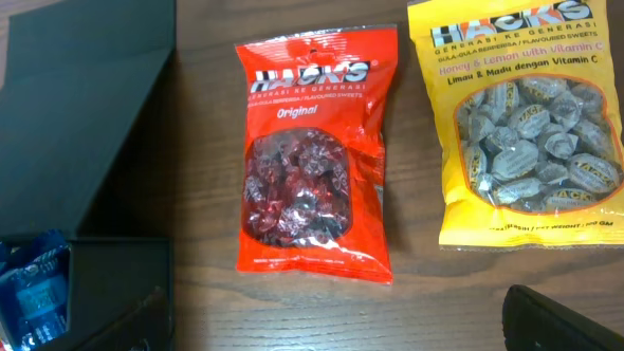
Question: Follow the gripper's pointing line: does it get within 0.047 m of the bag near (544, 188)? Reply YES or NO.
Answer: NO

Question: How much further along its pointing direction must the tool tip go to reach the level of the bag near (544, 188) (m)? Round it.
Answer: About 0.10 m

